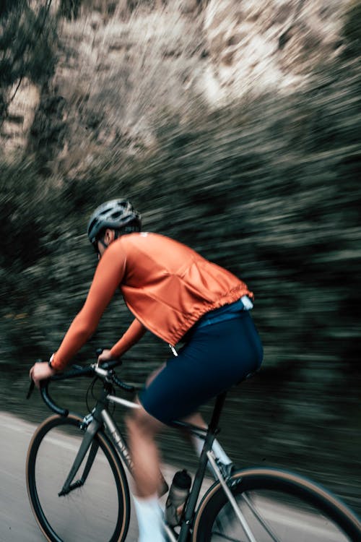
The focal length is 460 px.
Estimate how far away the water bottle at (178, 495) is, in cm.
217.2
